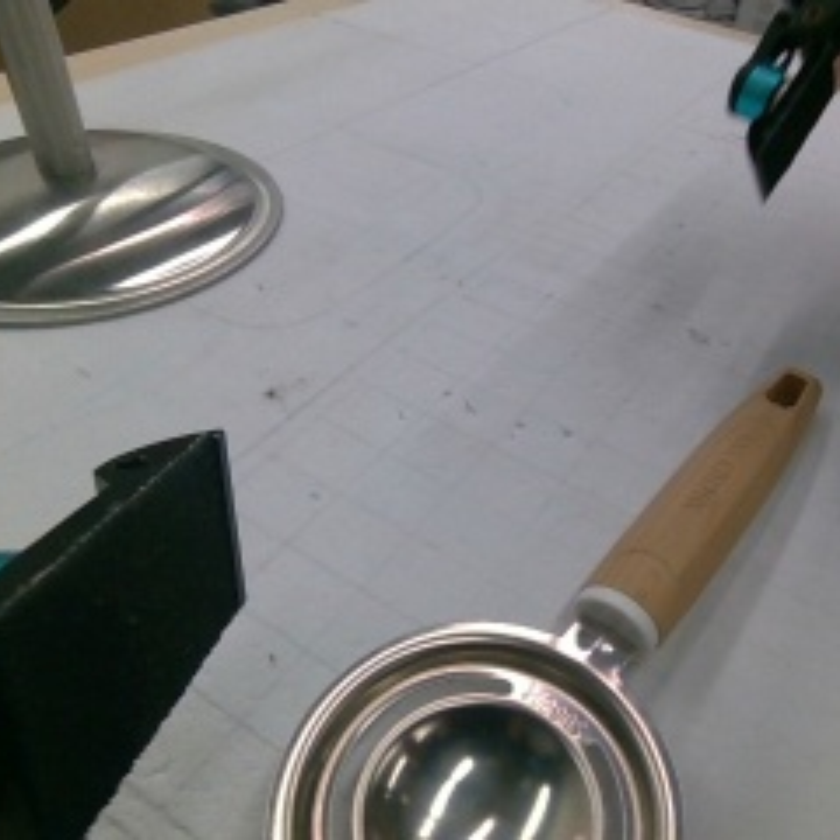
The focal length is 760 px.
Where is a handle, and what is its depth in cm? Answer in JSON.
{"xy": [663, 565], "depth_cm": 17.1}
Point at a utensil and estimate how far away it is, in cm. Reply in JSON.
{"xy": [481, 736], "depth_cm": 15.3}
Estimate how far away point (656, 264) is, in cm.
30.9
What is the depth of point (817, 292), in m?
0.307
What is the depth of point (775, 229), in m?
0.343
